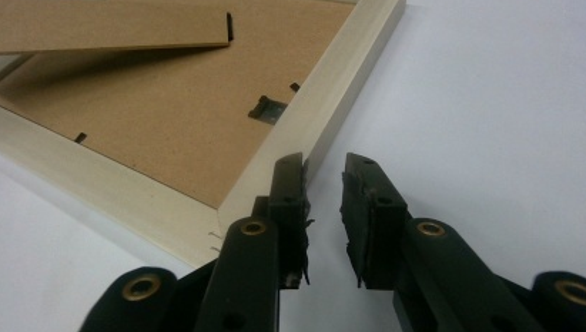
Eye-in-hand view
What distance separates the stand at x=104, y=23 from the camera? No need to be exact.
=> 179 mm.
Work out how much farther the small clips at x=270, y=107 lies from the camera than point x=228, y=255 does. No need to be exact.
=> 95 mm.
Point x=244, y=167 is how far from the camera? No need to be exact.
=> 131 mm.
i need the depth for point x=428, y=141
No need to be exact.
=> 147 mm.
